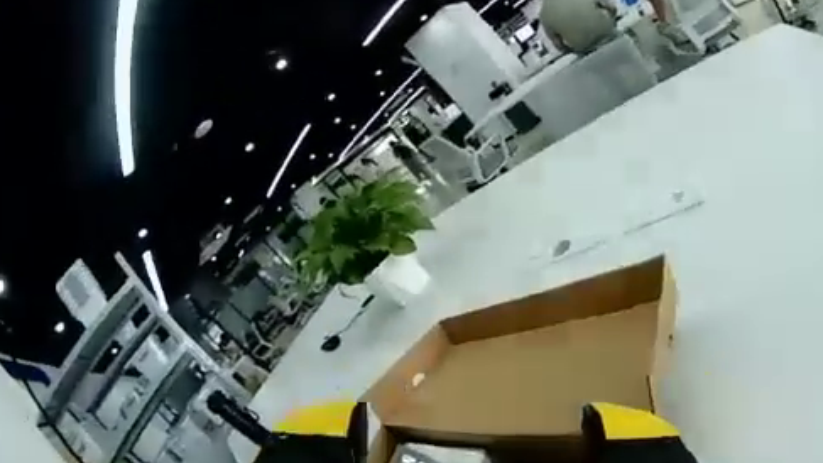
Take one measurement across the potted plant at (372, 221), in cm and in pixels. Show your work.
Real span ≈ 24.6 cm
Edge pixels: (360, 281), (381, 180)
Span in pixels = sqrt((381 - 360)^2 + (281 - 180)^2) = 103 px
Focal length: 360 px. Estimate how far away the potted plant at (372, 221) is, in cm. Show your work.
Distance from the camera = focal length * real span / span in pixels = 360 * 24.6 / 103 = 86.0 cm
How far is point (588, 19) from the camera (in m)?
2.039
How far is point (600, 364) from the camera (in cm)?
25.8
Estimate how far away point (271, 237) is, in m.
5.182
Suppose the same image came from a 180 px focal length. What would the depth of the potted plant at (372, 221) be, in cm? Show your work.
Distance from the camera = focal length * real span / span in pixels = 180 * 24.6 / 103 = 43.0 cm
